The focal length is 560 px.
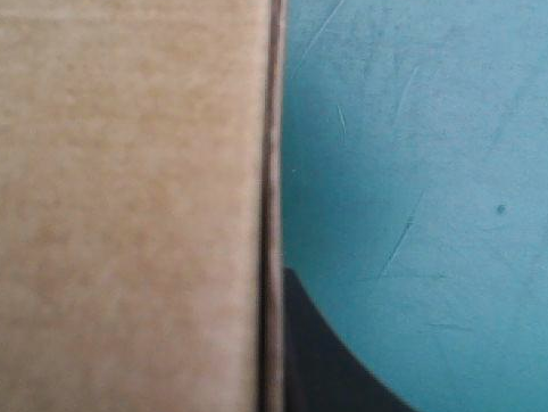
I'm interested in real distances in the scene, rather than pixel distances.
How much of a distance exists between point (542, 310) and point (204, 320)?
0.652ft

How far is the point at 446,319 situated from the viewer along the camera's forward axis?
0.25 metres

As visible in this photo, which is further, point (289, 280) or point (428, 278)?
point (428, 278)

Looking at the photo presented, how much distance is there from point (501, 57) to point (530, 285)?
9.4cm

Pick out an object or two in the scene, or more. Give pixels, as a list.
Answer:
- box (75, 200)

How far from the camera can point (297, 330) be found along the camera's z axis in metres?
0.09

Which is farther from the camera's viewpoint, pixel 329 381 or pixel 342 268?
pixel 342 268

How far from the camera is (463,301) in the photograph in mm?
245

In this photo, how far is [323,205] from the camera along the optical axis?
244mm

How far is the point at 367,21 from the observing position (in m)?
0.23

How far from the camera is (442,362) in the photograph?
0.25 m

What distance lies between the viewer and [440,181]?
0.24 metres

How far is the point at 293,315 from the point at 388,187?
151 millimetres

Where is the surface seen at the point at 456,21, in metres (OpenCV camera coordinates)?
(0.073, -0.075, 0.226)

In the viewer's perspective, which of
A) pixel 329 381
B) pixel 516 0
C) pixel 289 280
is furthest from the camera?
pixel 516 0

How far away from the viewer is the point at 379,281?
0.25 meters

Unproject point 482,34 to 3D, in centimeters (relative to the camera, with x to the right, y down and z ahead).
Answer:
(8.3, -6.9, 22.7)

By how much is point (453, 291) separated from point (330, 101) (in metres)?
0.10
